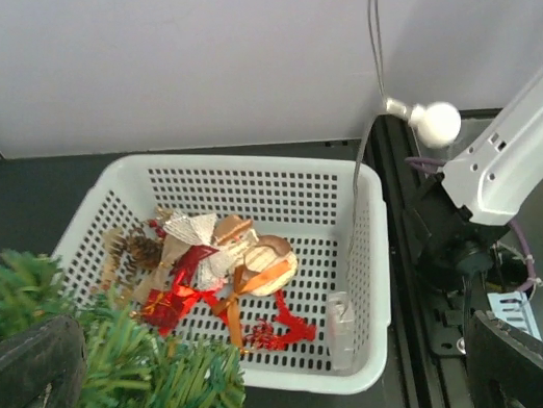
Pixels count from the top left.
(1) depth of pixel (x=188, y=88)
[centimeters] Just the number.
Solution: 66.9
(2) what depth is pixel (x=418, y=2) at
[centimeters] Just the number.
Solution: 55.2
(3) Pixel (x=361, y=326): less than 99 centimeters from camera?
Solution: yes
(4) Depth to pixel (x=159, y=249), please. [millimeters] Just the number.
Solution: 541
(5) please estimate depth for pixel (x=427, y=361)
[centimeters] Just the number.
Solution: 43.5
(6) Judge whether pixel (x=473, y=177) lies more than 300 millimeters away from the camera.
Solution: yes
